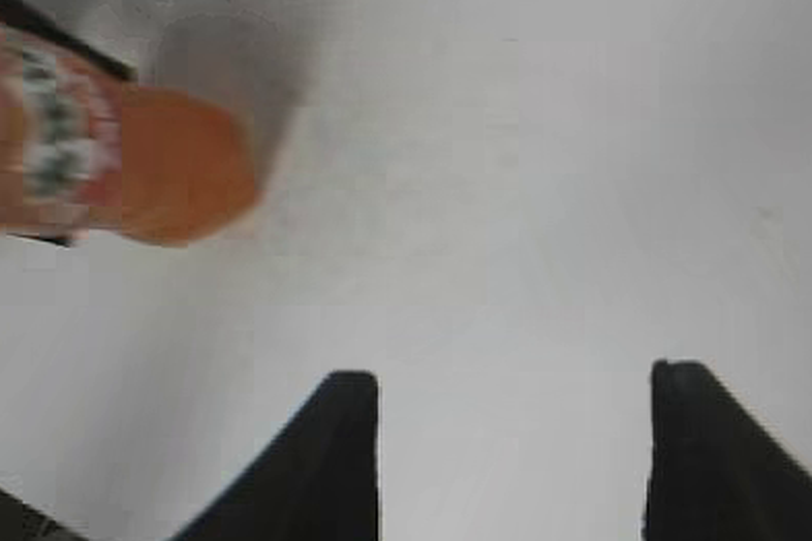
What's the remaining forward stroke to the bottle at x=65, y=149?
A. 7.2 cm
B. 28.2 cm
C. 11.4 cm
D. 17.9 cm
D. 17.9 cm
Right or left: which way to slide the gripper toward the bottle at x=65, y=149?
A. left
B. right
A. left
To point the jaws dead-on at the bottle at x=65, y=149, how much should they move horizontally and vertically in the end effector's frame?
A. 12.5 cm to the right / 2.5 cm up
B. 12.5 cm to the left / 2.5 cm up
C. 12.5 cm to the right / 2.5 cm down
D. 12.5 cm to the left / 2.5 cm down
D. 12.5 cm to the left / 2.5 cm down
